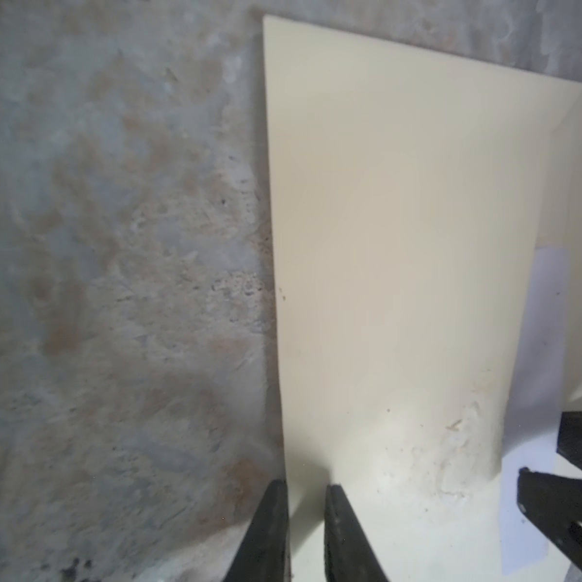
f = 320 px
The cream-coloured sheet @ (421, 160) left of the gripper? Write 1 for yes and 0 for no. 0
How far ahead of the fingertips is the cream-coloured sheet @ (421, 160), measured along the gripper's pointing direction? [centimetres] Leave out the unit. 3.7
